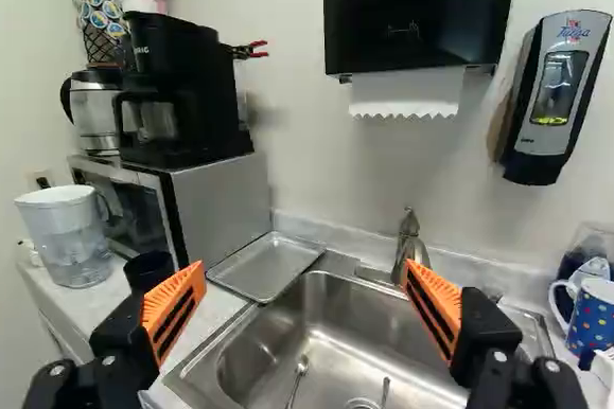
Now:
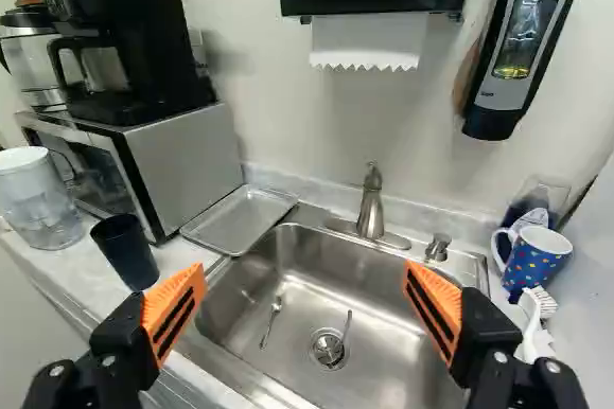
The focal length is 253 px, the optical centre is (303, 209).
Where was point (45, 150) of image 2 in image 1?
[91, 189]
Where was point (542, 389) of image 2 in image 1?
on the gripper
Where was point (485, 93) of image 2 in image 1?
[524, 139]
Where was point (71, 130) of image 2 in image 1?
[120, 171]
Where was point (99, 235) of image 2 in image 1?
[130, 271]
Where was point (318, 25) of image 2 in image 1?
[357, 83]
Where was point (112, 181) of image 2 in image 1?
[148, 223]
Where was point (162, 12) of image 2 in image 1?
[217, 74]
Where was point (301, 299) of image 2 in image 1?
[330, 360]
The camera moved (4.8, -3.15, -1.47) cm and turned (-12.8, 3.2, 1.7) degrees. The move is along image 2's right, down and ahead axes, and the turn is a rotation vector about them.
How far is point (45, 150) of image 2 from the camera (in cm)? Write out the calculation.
In image 1: (91, 189)
Lens distortion: too large to triangulate
Depth by eye ≈ 61.8 cm
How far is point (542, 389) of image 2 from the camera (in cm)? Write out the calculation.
In image 1: it moves with the camera, so can't triangulate
Depth by eye ≈ 9.5 cm
